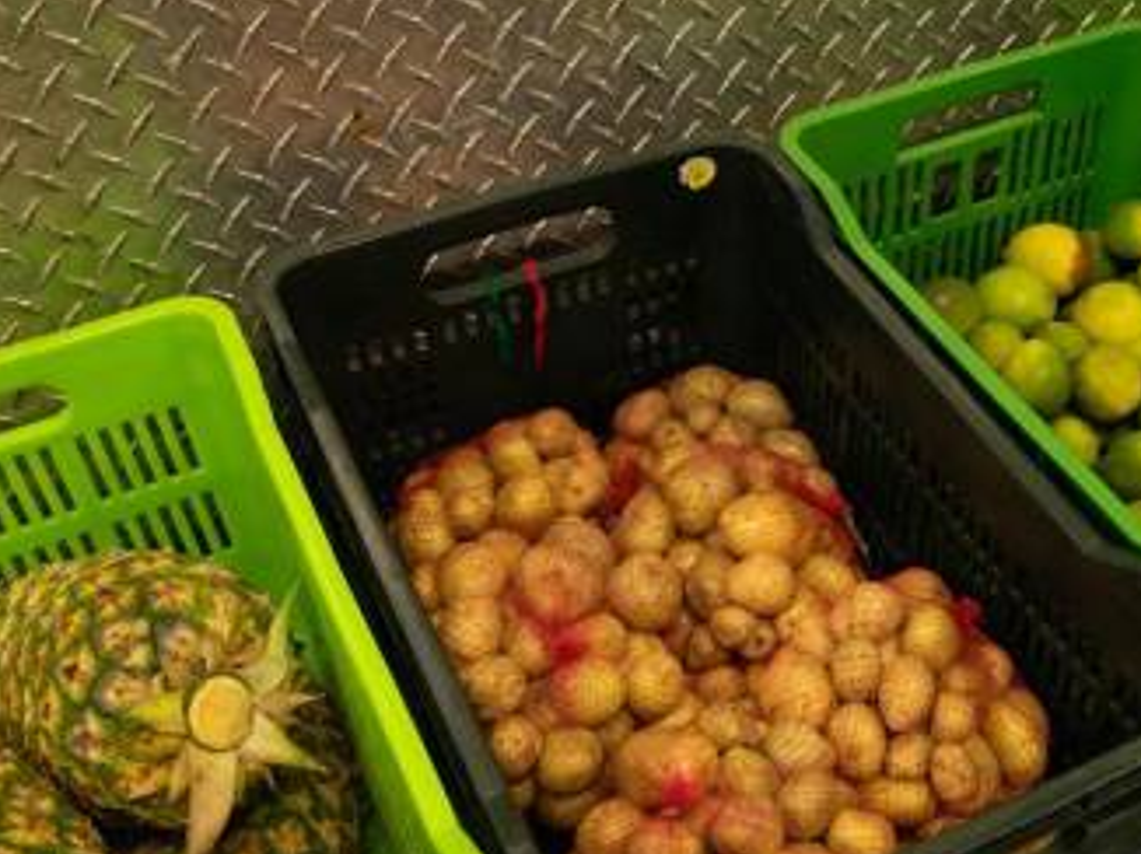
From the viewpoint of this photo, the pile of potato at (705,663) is 104.9 cm away.
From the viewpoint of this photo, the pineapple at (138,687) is 89.9 cm away.
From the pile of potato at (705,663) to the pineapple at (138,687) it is 31.2 cm.
